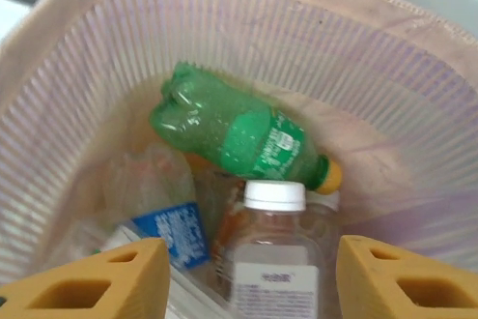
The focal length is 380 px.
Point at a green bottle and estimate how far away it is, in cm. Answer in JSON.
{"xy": [208, 118], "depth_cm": 26.4}
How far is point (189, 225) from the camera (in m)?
0.24
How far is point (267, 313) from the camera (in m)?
0.24
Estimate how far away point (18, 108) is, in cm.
16.2
